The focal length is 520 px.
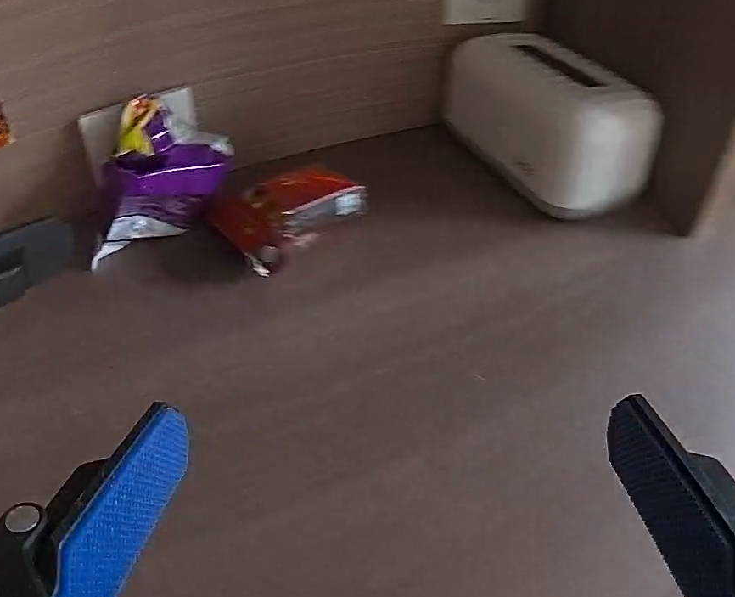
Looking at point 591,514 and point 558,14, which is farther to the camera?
point 558,14

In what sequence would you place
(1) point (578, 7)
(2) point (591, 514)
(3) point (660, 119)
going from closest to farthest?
(2) point (591, 514) → (3) point (660, 119) → (1) point (578, 7)

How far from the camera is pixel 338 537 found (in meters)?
0.214

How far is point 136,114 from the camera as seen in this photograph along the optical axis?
310 millimetres

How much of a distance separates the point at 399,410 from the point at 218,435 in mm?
92

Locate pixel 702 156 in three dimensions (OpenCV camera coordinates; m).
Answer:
(0.247, -0.102, 0.319)

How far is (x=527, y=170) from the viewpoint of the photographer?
14.31 inches

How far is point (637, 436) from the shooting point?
0.295 feet

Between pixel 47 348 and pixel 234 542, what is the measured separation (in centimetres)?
17.4

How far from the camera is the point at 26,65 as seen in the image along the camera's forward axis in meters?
0.275

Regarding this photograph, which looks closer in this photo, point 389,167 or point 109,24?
point 109,24

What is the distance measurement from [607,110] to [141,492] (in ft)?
1.132

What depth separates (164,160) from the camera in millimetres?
306

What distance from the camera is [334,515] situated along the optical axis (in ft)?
0.729

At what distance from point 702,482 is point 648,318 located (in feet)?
0.860

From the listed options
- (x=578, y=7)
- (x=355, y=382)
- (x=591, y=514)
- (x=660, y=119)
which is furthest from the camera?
(x=578, y=7)

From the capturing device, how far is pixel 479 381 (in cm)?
27.3

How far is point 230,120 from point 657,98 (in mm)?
334

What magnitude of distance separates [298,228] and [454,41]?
23.2 centimetres

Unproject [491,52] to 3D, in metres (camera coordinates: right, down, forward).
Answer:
(0.098, -0.197, 0.378)

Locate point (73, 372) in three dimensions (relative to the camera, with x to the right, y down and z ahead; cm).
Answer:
(-17.3, 4.5, 27.1)

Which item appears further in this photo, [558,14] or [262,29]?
[558,14]

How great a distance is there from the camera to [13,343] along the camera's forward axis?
11.15 inches
